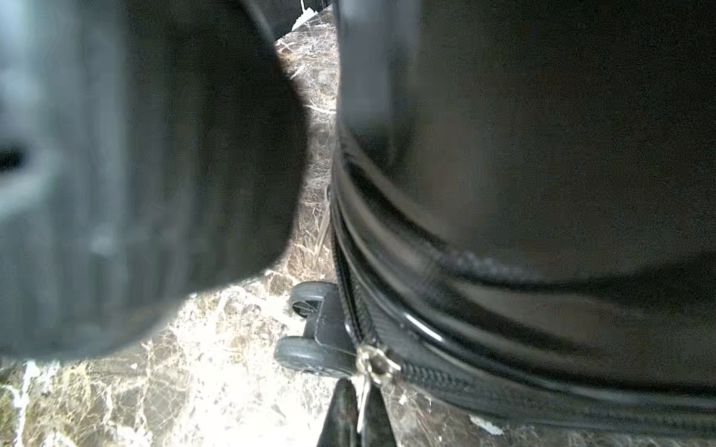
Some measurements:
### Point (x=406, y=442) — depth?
about 6.1 in

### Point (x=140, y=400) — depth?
about 7.5 in

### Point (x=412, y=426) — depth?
about 6.2 in

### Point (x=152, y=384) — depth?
about 7.7 in

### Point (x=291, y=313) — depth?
about 8.2 in

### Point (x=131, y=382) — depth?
about 7.9 in

